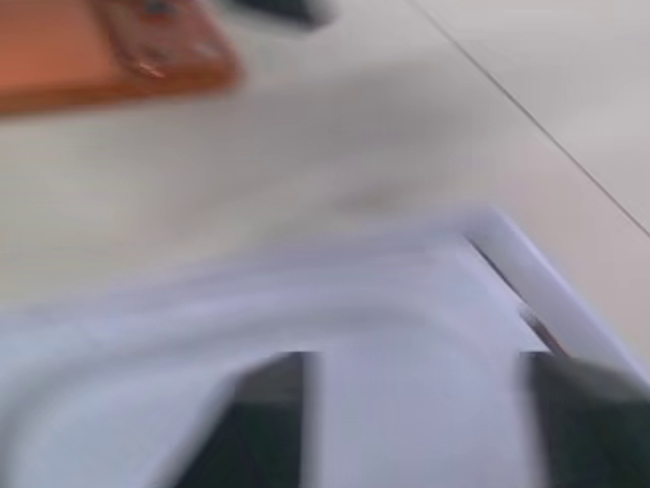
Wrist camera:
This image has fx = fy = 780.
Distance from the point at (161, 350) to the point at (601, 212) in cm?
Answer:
approx. 17.2 cm
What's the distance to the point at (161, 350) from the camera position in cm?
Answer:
approx. 21.2 cm
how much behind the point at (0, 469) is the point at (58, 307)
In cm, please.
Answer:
approx. 3.9 cm
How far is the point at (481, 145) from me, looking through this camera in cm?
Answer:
approx. 31.1 cm
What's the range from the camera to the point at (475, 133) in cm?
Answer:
approx. 31.7 cm
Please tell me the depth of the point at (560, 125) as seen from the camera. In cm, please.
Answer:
approx. 33.2 cm
